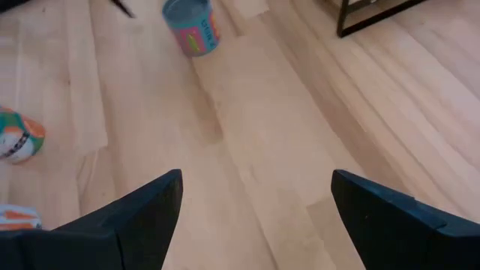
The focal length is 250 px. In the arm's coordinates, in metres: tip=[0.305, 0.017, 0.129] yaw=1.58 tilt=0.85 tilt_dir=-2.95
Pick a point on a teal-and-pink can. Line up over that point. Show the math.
Teal-and-pink can: pixel (191, 26)
Going straight down, the gripper lands at: (277, 222)
Offset right in the picture ≈ -0.087 m
Offset up in the picture ≈ 0.223 m
Picture right, in the arm's axes = (cos(yaw), sin(yaw)) = (cos(1.58), sin(1.58)) = (-0.009, 1.000)
Picture up, in the arm's axes = (-sin(yaw), cos(yaw)) = (-1.000, -0.009)
Move = offset right × picture right + offset up × picture up = -0.087 × (-0.009, 1.000) + 0.223 × (-1.000, -0.009) = (-0.222, -0.089) m
Target = tip + move = (0.305, 0.017) + (-0.222, -0.089) = (0.083, -0.072) m
Distance to move = √((-0.222)² + (-0.089)²) = 0.239 m
Lined up before the move (within 0.02 m)? 0.239 ≥ 0.02, so no
